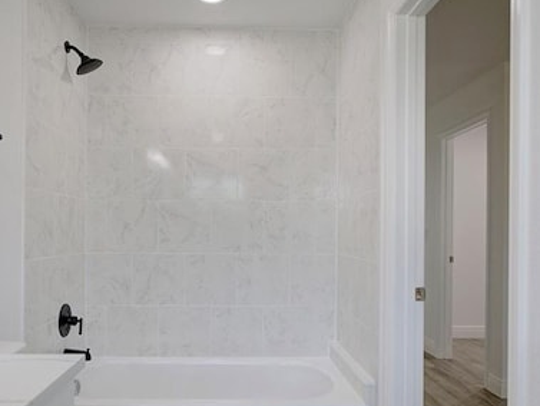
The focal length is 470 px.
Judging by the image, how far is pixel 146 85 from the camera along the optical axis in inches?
112

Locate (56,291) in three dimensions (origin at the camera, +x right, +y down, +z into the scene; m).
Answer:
(-1.10, 0.46, 2.32)

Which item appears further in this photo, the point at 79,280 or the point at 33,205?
the point at 79,280

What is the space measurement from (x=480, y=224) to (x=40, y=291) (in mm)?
4912

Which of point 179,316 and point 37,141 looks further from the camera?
point 179,316

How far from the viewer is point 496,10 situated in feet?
9.36

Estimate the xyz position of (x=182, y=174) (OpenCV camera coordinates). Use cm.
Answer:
(-54, -17, 284)

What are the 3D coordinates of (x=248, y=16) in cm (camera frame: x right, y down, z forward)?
(-13, -106, 276)

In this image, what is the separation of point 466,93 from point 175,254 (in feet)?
9.48

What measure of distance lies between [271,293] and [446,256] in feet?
7.87

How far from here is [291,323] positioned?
2.85 metres

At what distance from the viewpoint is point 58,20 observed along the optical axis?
2.40m

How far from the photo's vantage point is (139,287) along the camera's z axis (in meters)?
2.80

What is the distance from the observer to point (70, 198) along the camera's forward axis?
8.31 ft

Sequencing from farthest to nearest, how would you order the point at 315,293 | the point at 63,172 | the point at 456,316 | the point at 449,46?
the point at 456,316, the point at 449,46, the point at 315,293, the point at 63,172

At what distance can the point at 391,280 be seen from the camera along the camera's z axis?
1.92m

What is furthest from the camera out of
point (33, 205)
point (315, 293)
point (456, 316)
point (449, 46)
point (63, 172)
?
point (456, 316)

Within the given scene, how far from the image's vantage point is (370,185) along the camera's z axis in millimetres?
2216

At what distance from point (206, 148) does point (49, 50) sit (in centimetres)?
100

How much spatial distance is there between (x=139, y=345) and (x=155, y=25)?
1936 mm

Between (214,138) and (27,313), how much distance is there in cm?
144

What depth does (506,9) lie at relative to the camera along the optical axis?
9.20 ft
